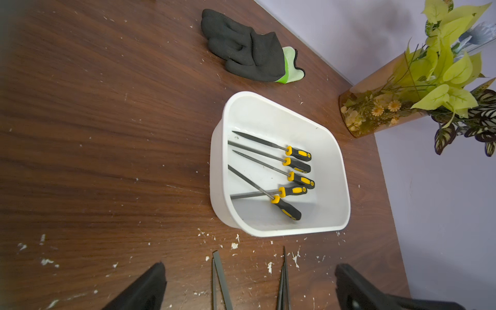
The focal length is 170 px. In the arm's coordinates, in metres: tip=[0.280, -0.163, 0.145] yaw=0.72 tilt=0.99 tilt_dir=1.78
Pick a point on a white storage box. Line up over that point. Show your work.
White storage box: pixel (254, 115)
Spot straight below the gripper: (178, 251)
Gap right in the picture ~ 0.069 m
Gap up in the picture ~ 0.168 m
Picture right, in the arm's axes = (cos(yaw), sin(yaw)) = (cos(0.72), sin(0.72)) = (0.752, 0.659)
Picture up, in the arm's axes = (-sin(yaw), cos(yaw)) = (-0.659, 0.752)
Move = gap right * picture right + gap up * picture up = 0.069 * (0.752, 0.659) + 0.168 * (-0.659, 0.752) = (-0.059, 0.172) m
New position = tip + move = (0.280, -0.163) + (-0.059, 0.172) = (0.221, 0.009) m
Distance to move = sqrt((-0.059)**2 + 0.172**2) = 0.182 m
Lined up already (within 0.02 m)? 0.182 >= 0.02, so no
